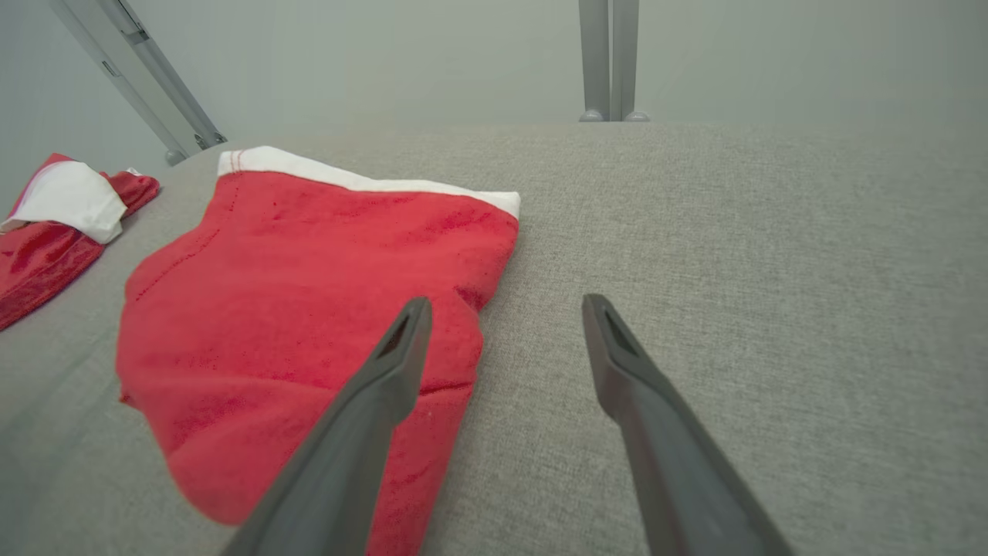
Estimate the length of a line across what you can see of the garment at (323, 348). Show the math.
Actual size ≈ 14.0 cm
Opposite edges: (125, 306), (474, 380)
Apparent size = √((474 - 125)² + (380 - 306)²) = 357 px
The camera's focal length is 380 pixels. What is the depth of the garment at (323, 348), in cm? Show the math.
Distance = focal length · actual size / apparent size = 380 · 14.0 / 357 = 14.9 cm
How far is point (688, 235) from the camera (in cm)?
18.7
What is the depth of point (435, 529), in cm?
12.4
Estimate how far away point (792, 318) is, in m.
0.146
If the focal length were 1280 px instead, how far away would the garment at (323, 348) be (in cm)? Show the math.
Distance = focal length · actual size / apparent size = 1280 · 14.0 / 357 = 50.2 cm
